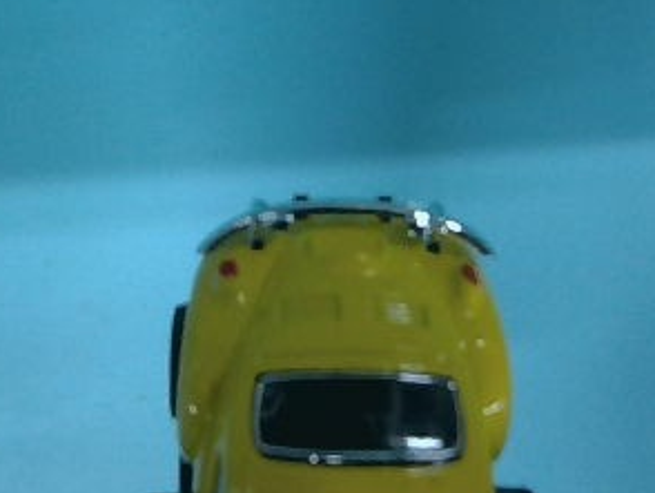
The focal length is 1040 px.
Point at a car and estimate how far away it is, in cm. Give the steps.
Location: (339, 369)
Edges: (181, 456), (497, 456)
Size in the image = 497 - 181 = 316 px
Physical size ~ 4.3 cm
Distance from the camera = focal length * physical size / size in the image = 1040 * 4.3 / 316 = 14.2 cm
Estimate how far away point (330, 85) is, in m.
0.220
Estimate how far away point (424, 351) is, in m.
0.139
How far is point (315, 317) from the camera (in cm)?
14.1
